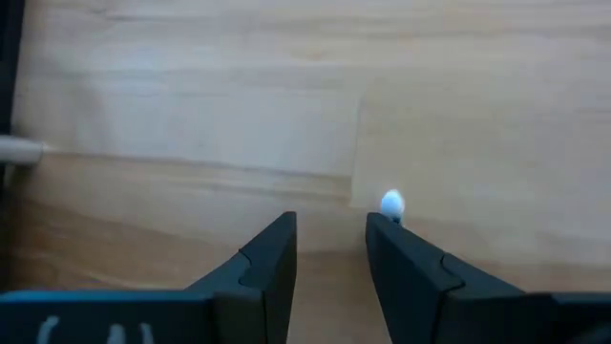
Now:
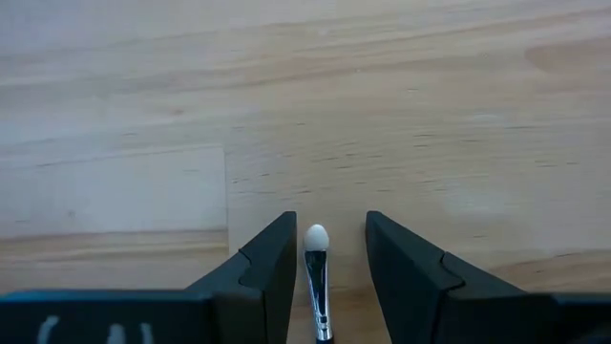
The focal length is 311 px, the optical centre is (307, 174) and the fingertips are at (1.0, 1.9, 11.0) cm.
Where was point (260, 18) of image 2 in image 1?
out of view
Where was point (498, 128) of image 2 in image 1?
out of view
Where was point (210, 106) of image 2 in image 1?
[350, 55]
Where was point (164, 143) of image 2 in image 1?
[299, 86]
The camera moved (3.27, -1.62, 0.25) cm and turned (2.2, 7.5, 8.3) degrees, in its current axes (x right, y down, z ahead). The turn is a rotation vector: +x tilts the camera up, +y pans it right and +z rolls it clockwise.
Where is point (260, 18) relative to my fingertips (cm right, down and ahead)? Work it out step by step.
Match in image 1: out of view, so can't triangulate
Depth ≈ 11.8 cm
Right of the camera = (x − centre x) × depth ÷ focal length = (260 − 307) × 11.8 ÷ 311 = -1.8 cm
Down from the camera = (y − centre y) × depth ÷ focal length = (18 − 174) × 11.8 ÷ 311 = -5.9 cm
Offset = (right, down, depth) − fingertips = (-1.8, -5.9, 11.8) − (1.0, 1.9, 11.0) = (-2.8, -7.8, 0.8) cm
Between the fingers? no
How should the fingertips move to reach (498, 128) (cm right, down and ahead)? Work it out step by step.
Match in image 1: out of view, so can't triangulate
Depth ≈ 11.1 cm
Right of the camera = (x − centre x) × depth ÷ focal length = (498 − 307) × 11.1 ÷ 311 = 6.8 cm
Down from the camera = (y − centre y) × depth ÷ focal length = (128 − 174) × 11.1 ÷ 311 = -1.6 cm
Offset = (right, down, depth) − fingertips = (6.8, -1.6, 11.1) − (1.0, 1.9, 11.0) = (5.8, -3.5, 0.1) cm
Between the fingers? no
